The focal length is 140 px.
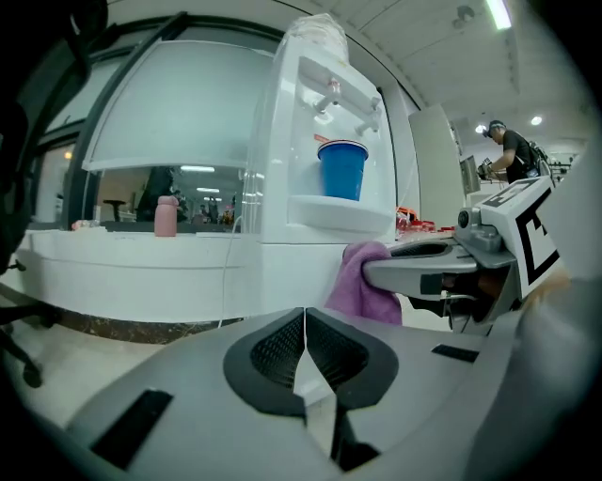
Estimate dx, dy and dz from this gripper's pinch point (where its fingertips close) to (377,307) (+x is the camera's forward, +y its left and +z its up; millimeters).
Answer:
(21, -72, -18)

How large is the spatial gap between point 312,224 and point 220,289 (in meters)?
0.409

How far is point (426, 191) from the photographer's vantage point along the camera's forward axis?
1068 mm

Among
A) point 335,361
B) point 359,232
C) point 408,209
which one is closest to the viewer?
point 335,361

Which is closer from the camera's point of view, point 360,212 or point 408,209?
point 360,212

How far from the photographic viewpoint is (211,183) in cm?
75.7

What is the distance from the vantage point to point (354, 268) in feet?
0.487

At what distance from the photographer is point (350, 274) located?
0.150 metres

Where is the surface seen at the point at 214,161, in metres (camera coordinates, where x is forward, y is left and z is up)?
(0.657, 0.482, 0.439)

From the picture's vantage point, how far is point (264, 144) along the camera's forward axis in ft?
0.514

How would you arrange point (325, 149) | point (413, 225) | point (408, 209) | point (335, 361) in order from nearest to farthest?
point (335, 361)
point (325, 149)
point (413, 225)
point (408, 209)

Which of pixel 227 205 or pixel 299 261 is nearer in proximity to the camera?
pixel 299 261

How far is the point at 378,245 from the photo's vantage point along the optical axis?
0.142 m

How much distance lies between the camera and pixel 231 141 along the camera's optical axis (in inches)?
27.05

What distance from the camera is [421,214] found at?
112.1 cm

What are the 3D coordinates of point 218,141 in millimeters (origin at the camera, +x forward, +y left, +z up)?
(652, 479, 569)

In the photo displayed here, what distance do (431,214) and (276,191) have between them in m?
1.530

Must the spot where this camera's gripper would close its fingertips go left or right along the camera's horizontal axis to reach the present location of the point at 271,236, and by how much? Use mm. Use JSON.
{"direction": "left", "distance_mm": 42}

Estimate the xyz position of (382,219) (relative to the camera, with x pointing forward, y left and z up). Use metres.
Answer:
(0.210, -0.130, 0.033)

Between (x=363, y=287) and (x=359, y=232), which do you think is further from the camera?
(x=359, y=232)

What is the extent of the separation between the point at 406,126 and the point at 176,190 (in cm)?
223.5

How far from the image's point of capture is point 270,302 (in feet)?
0.519

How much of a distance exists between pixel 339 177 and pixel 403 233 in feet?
3.744

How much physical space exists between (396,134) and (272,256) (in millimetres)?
2036

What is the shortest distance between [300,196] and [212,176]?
867 millimetres

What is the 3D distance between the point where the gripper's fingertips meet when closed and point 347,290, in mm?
60

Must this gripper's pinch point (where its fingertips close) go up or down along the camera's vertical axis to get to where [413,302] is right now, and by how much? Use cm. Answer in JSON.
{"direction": "down", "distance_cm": 2.2}
